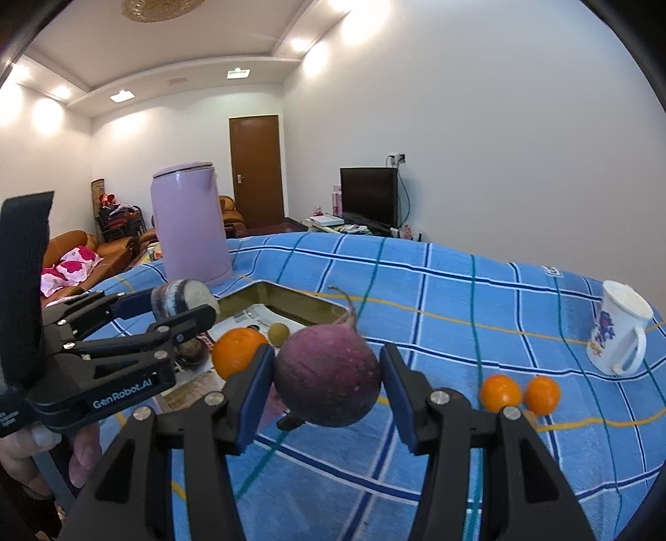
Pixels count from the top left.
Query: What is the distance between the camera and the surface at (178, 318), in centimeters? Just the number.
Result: 14.0
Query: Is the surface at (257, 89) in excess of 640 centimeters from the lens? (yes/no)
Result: no
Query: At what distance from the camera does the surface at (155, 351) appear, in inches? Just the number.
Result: 4.0
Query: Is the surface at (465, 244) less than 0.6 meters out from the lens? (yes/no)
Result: no
